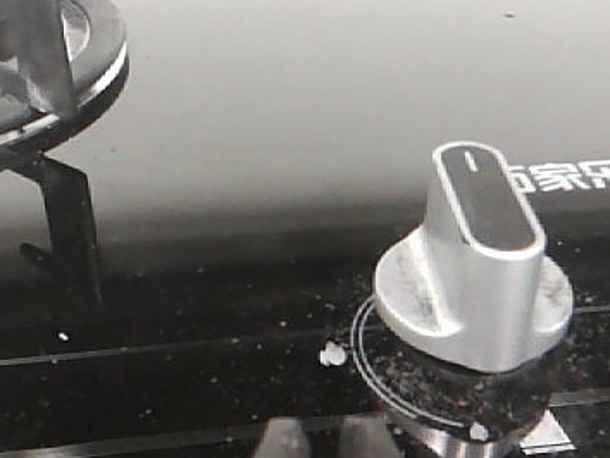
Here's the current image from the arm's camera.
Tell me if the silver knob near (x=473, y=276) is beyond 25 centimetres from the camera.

No

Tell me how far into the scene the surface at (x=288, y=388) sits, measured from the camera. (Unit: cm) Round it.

18 centimetres

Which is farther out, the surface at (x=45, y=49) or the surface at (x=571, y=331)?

The surface at (x=45, y=49)

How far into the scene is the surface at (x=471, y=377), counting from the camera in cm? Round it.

18 centimetres

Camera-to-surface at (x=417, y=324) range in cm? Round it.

17 centimetres

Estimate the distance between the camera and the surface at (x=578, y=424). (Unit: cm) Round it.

17 centimetres

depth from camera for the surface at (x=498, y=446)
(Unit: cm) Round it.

17 centimetres

